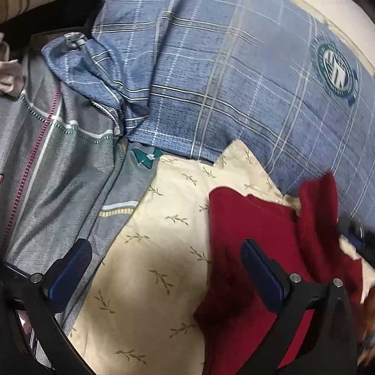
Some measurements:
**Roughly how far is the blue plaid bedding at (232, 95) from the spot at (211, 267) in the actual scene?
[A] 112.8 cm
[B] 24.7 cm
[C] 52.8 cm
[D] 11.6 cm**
B

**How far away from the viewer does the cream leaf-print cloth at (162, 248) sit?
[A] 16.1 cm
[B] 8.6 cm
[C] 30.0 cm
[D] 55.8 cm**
A

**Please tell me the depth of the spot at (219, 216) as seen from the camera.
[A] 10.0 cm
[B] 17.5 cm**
B

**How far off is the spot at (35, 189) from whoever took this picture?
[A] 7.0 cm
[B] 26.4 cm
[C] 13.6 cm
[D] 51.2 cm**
C

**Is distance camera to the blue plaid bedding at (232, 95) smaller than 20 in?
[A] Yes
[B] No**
A

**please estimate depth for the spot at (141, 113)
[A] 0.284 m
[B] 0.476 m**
A

